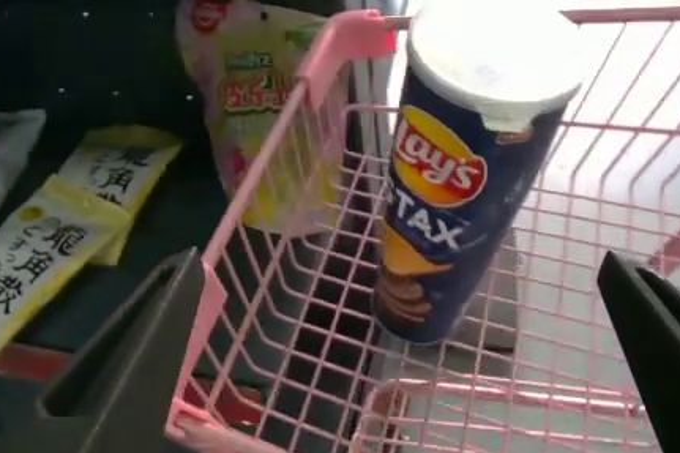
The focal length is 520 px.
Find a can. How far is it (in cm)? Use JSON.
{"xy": [489, 84], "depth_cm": 18.6}
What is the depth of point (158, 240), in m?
0.552
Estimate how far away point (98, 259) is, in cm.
53.9
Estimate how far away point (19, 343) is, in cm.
49.8
